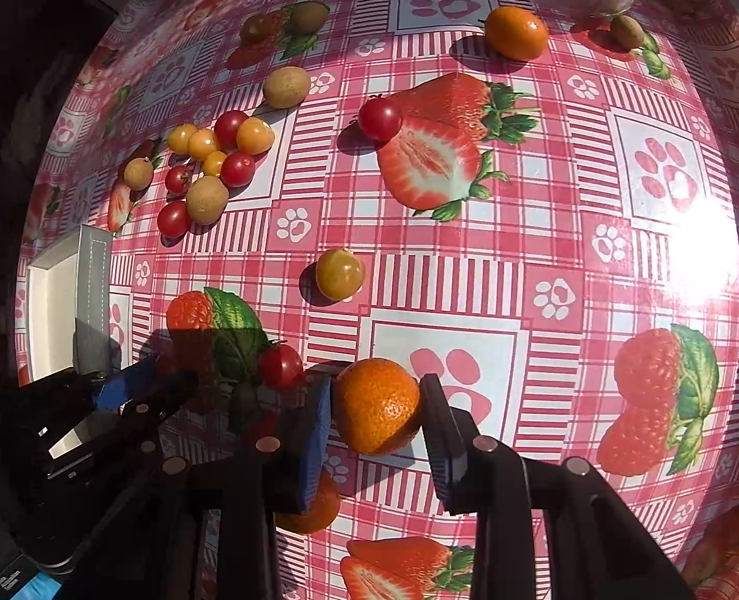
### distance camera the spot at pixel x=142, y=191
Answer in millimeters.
200 millimeters.

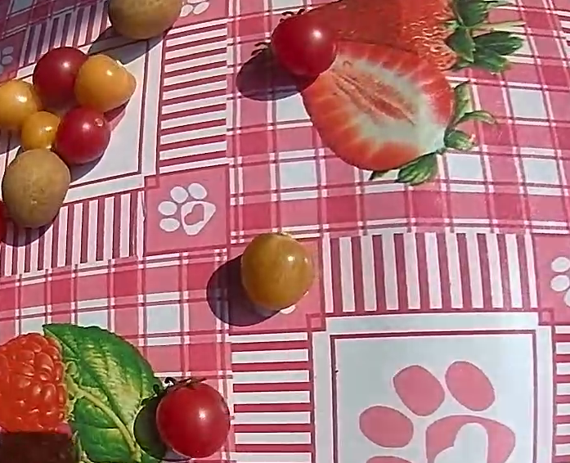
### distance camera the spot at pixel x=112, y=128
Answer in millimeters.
184 millimeters.

